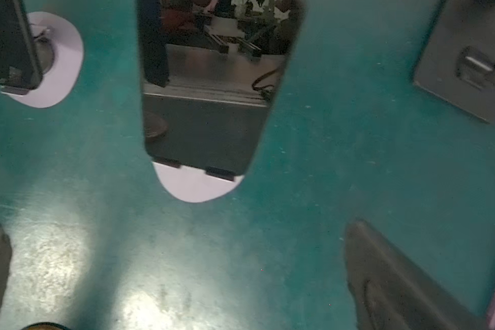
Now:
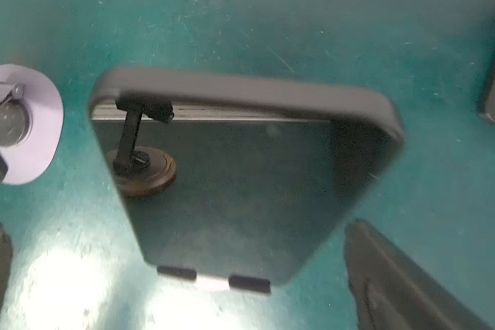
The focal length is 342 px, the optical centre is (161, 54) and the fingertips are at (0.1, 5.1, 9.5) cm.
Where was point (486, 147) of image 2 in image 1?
[413, 107]
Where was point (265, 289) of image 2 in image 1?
[230, 177]
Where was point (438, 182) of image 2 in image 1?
[375, 131]
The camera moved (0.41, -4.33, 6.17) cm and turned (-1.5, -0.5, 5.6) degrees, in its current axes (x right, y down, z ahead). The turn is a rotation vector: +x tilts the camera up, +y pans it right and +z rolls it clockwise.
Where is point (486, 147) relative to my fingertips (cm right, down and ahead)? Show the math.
Same point in image 1: (413, 107)
Lens distortion: small
Corrected for the turn = (413, 107) rotated by (1.5, 0.5, -5.6) degrees = (420, 73)
Disparity in y = 73 - 147 = -74 px
Pixels from centre = 73 - 54 = 19 px
Depth = (focal length × move down - pixels from centre × move ahead) / disparity = (342 × (-4.33) - 19 × 6.17) / (-74) = (-1480.86 - 117.23) / (-74) = -1598.09 / (-74) = 21.6 cm
Right of the camera ≈ 20.5 cm
Down from the camera ≈ 5.5 cm
From the fingertips = (right, down, depth) - fingertips = (20.5, 5.5, 21.6) - (0.1, 5.1, 9.5) = (20.4, 0.4, 12.1) cm
Would the fingertips close on that exact spot? no
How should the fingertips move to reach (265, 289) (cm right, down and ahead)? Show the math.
Same point in image 1: (230, 177)
Lens distortion: small
Corrected for the turn = (230, 177) rotated by (1.5, 0.5, -5.6) degrees = (244, 160)
Disparity in y = 160 - 289 = -129 px
Pixels from centre = 160 - 54 = 106 px
Depth = (focal length × move down - pixels from centre × move ahead) / disparity = (342 × (-4.33) - 106 × 6.17) / (-129) = (-1480.86 - 654.02) / (-129) = -2134.88 / (-129) = 16.5 cm
Right of the camera ≈ 5.0 cm
Down from the camera ≈ 10.6 cm
From the fingertips = (right, down, depth) - fingertips = (5.0, 10.6, 16.5) - (0.1, 5.1, 9.5) = (4.9, 5.5, 7.0) cm
Would the fingertips close on that exact spot? no
